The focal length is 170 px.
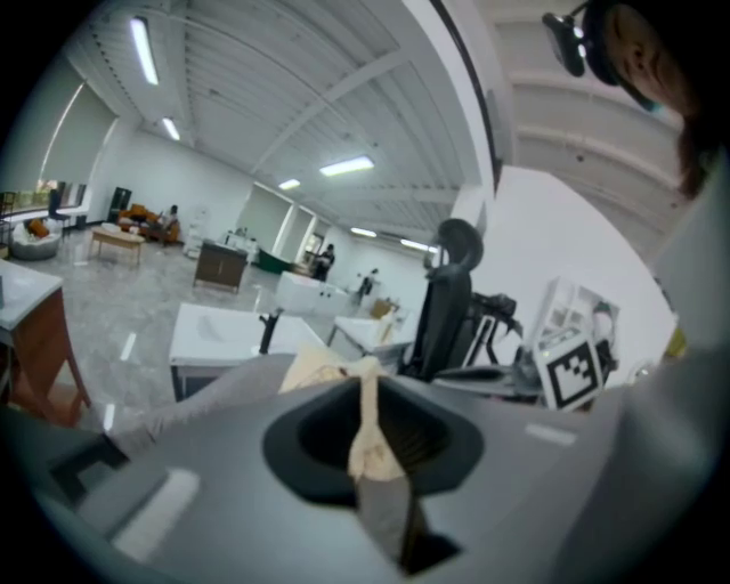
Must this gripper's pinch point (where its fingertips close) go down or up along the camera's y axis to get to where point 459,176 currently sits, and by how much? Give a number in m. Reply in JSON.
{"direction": "up", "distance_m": 1.588}

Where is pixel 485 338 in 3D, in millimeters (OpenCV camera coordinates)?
(792, 306, 986)

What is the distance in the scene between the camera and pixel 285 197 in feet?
15.436

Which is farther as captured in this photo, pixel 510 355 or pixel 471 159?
pixel 510 355

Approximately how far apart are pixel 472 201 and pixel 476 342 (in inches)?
59.73

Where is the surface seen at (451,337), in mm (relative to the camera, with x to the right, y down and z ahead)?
(175, 92, 325)

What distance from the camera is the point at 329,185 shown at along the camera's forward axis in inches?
148.51

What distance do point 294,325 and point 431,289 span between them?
0.791m

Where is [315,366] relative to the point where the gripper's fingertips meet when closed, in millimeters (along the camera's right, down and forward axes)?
(-76, 47, 105)

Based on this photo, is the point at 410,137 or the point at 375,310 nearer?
the point at 410,137

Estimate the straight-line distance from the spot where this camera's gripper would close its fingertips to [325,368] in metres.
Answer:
0.131

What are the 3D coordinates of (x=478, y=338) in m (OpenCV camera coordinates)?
(0.747, 0.306, 1.002)

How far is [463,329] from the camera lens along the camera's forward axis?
1.065 m

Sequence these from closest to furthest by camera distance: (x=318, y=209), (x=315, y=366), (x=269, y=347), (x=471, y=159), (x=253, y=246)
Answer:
(x=315, y=366), (x=269, y=347), (x=471, y=159), (x=253, y=246), (x=318, y=209)

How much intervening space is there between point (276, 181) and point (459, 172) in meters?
4.826

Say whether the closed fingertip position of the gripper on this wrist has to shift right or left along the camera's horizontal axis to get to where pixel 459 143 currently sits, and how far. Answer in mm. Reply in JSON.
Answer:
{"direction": "right", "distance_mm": 808}

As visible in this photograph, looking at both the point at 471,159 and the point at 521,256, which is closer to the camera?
the point at 471,159

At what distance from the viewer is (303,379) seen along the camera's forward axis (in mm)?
203

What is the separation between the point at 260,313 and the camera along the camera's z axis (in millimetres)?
2504

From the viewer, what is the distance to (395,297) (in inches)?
207.71

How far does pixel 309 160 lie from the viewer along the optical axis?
2.831m

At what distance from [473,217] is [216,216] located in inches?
224.70

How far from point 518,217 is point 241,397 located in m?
3.304

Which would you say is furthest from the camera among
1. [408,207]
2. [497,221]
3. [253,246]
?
[253,246]

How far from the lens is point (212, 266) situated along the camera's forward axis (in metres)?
2.226

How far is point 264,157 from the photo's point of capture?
2.803 meters

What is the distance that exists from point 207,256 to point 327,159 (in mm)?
2650
